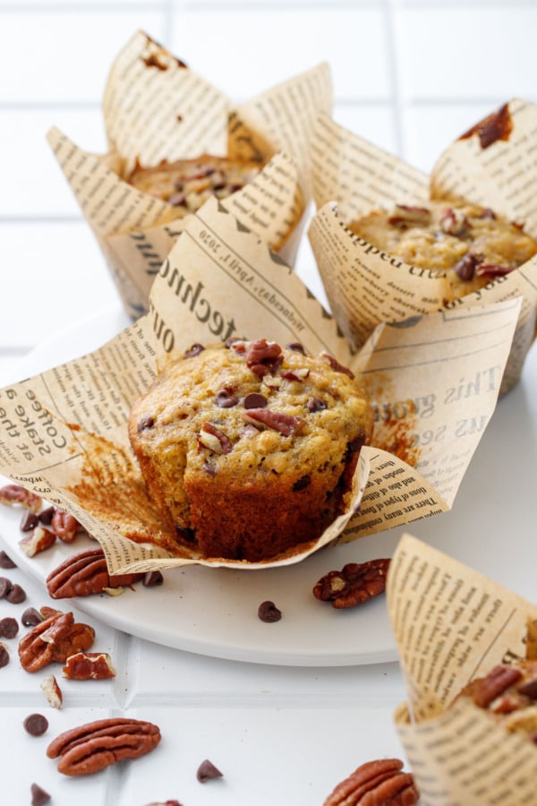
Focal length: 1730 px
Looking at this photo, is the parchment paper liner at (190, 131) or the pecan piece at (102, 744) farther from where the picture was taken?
the parchment paper liner
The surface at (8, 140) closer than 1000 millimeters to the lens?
yes
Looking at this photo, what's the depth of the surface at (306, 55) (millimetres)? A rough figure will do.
864 millimeters
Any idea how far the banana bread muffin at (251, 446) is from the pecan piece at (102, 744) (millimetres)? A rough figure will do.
101 millimeters
